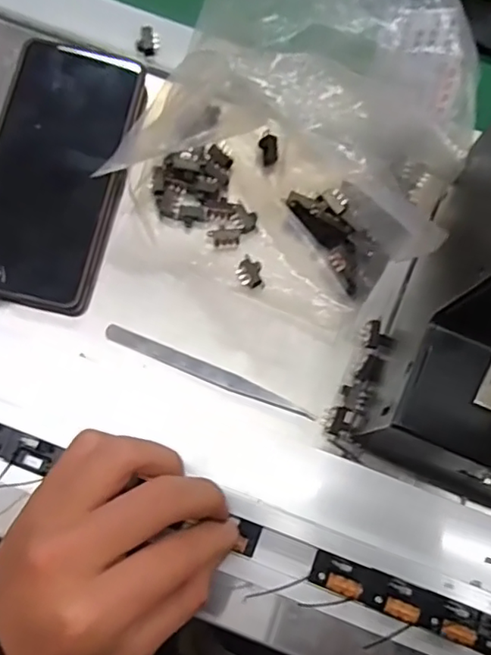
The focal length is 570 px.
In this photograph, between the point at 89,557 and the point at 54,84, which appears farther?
the point at 54,84

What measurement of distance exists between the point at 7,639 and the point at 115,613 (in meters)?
0.046

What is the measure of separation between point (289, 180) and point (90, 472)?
22.2cm

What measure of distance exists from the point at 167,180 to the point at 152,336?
97 millimetres

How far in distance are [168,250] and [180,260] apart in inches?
0.39

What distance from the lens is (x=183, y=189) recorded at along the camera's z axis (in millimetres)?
358

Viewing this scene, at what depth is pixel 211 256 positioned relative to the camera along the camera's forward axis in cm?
35.2

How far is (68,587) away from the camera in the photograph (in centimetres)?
20.4

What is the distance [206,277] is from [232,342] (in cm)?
4.2

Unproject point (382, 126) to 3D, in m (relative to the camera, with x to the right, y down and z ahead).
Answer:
(0.080, -0.117, 0.349)

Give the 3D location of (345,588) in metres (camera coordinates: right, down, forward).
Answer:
(0.049, 0.128, 0.271)

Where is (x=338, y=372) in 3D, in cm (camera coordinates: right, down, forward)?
(5.4, 2.7, 33.7)

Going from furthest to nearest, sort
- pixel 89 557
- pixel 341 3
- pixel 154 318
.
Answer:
1. pixel 154 318
2. pixel 341 3
3. pixel 89 557

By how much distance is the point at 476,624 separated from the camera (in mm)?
278

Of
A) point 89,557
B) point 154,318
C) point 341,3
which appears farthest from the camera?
point 154,318

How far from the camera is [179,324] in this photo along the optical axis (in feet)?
1.128

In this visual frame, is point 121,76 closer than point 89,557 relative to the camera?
No

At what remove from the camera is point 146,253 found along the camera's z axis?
1.156ft

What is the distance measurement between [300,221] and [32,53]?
7.76 inches

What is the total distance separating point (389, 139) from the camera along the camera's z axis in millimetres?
355

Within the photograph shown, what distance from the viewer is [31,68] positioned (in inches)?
14.19

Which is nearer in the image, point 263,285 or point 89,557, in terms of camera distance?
point 89,557

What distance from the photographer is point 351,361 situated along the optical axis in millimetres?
337
